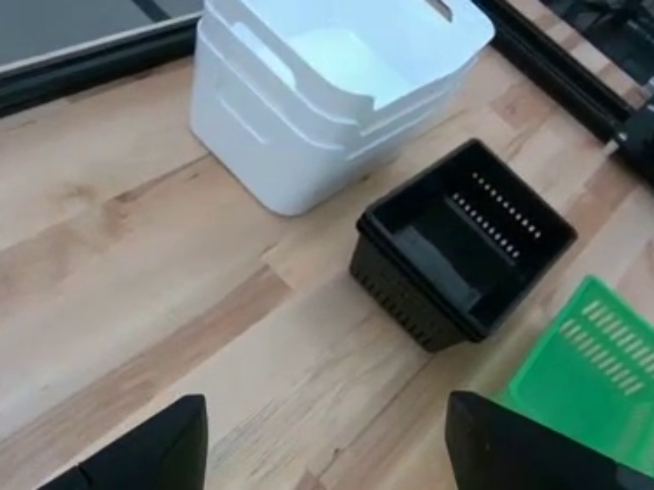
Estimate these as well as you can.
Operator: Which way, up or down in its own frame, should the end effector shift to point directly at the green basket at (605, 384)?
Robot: Down.
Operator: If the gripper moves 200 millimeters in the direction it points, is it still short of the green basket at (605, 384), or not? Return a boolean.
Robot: True
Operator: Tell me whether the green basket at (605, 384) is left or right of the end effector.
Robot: Right.
